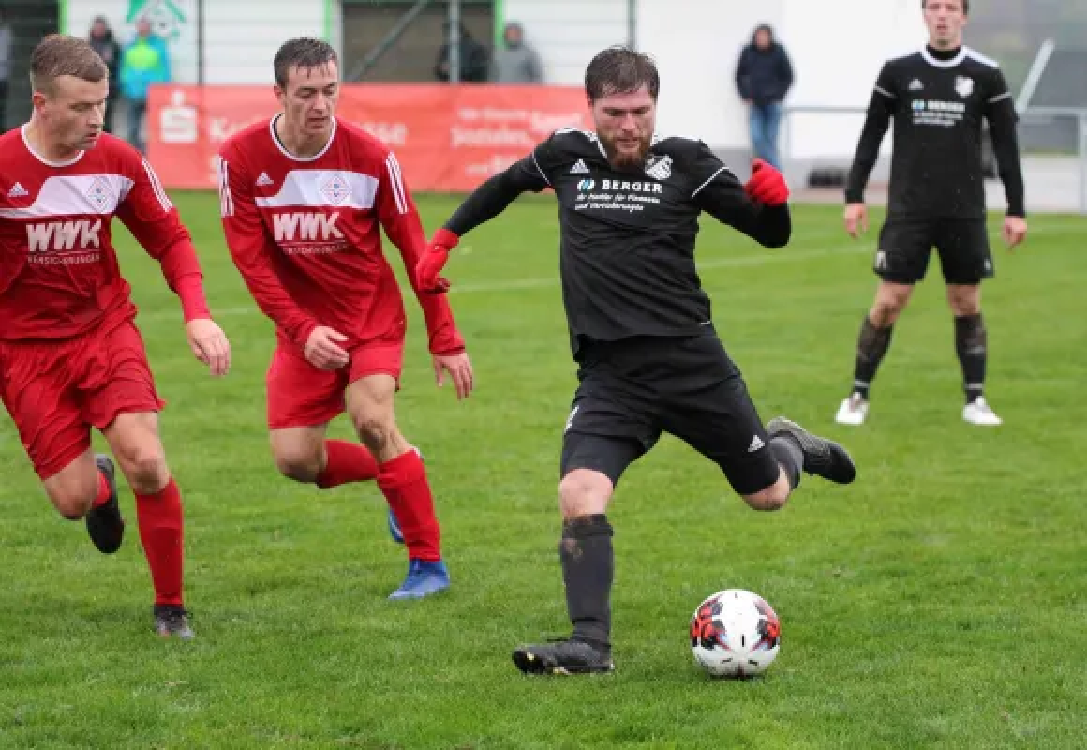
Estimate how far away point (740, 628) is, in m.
12.289
